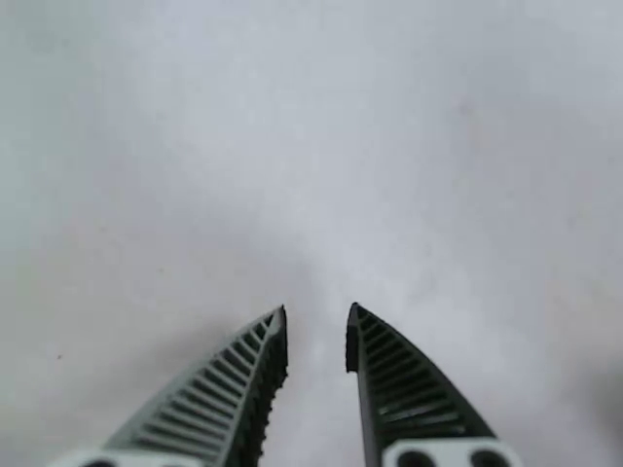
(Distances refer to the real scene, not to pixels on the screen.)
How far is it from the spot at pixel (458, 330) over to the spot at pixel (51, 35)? Approximately 6.9 in.
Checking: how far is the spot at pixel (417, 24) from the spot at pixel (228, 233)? Approximately 4.2 in.
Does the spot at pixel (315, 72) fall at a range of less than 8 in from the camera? Yes.
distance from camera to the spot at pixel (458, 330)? Approximately 6.0 in.
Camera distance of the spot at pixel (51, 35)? Approximately 6.1 in.
